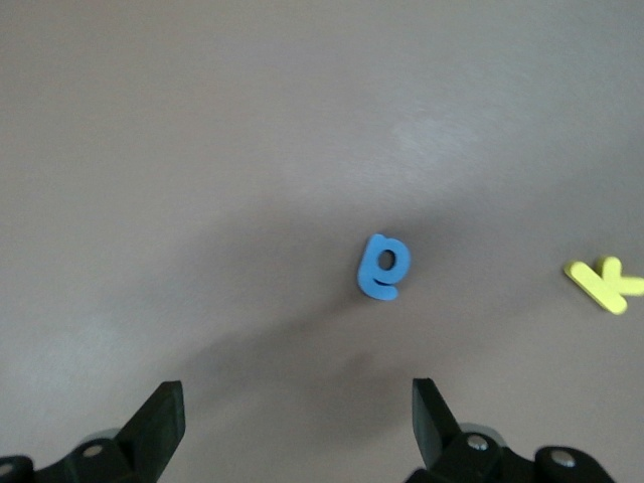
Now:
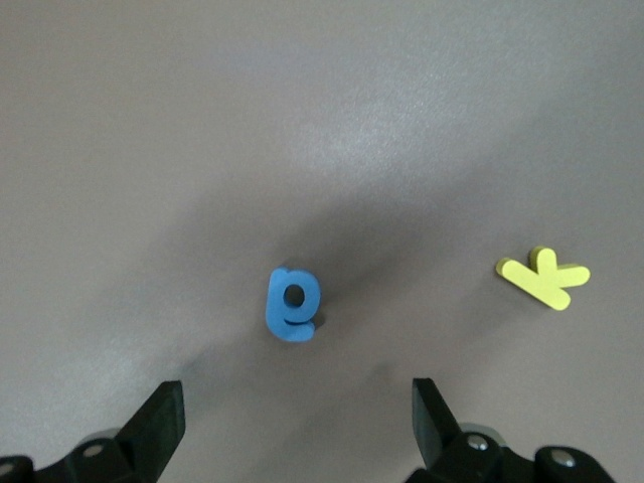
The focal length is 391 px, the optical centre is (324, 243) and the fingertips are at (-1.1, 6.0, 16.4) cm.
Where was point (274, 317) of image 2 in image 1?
[365, 275]
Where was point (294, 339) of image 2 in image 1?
[378, 297]
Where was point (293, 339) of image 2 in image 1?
[377, 297]
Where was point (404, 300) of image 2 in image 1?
[476, 282]
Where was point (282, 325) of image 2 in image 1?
[371, 283]
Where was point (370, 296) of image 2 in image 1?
[450, 273]
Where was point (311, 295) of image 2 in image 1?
[401, 261]
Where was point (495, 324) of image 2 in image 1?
[553, 316]
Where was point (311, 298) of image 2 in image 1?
[401, 264]
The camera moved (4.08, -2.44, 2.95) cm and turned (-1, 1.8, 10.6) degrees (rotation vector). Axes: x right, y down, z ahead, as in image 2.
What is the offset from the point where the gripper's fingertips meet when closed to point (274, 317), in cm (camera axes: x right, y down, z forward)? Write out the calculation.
Same point in image 1: (365, 275)
Lens distortion: small
Without the rotation = (365, 275) rotated by (1, -1.8, -10.6) degrees = (357, 261)
Disparity in x = 357 − 274 = 83 px
Pixels from centre = 357 − 324 = 33 px
Depth = (focal length × move right − pixels from centre × move ahead) / disparity = (391 × 4.08 − 33 × 2.95) / 83 = (1595.28 − 97.35) / 83 = 1497.93 / 83 = 18.0 cm
Right of the camera = (x − centre x) × depth / focal length = (274 − 324) × 18.0 / 391 = -2.3 cm
Down from the camera = (y − centre y) × depth / focal length = (317 − 243) × 18.0 / 391 = 3.4 cm
Offset = (right, down, depth) − fingertips = (-2.3, 3.4, 18.0) − (-1.1, 6.0, 16.4) = (-1.2, -2.6, 1.6) cm
Would the fingertips close on that exact spot? no
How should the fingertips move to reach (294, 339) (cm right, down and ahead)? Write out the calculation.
Same point in image 1: (378, 297)
Lens distortion: small
Without the rotation = (378, 297) rotated by (1, -1.8, -10.6) degrees = (374, 280)
Disparity in x = 374 − 294 = 80 px
Pixels from centre = 374 − 324 = 50 px
Depth = (focal length × move right − pixels from centre × move ahead) / disparity = (391 × 4.08 − 50 × 2.95) / 80 = (1595.28 − 147.5) / 80 = 1447.78 / 80 = 18.1 cm
Right of the camera = (x − centre x) × depth / focal length = (294 − 324) × 18.1 / 391 = -1.4 cm
Down from the camera = (y − centre y) × depth / focal length = (339 − 243) × 18.1 / 391 = 4.4 cm
Offset = (right, down, depth) − fingertips = (-1.4, 4.4, 18.1) − (-1.1, 6.0, 16.4) = (-0.3, -1.6, 1.7) cm
Would the fingertips close on that exact spot? no
